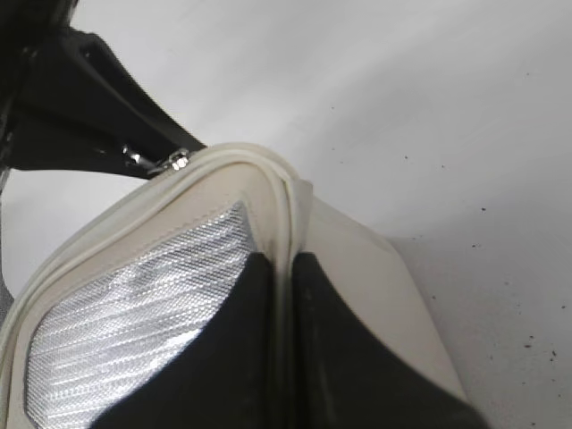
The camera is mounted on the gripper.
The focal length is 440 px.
Input: Give me the range from the camera to the spot at (480,52). Answer in mm.
Output: 232 mm
Input: Measure how far the spot at (315,85) and the spot at (335,298) are from each other. Answer in mm.
Output: 213 mm
Input: The spot at (315,85) is it farther from camera than the spot at (335,298)?
Output: Yes
Input: What depth would a depth sensor at the camera report for the spot at (445,245) (mm)?
Output: 212 mm
Input: Give the depth of the spot at (399,64) relative to the camera. Answer in mm.
Output: 255 mm
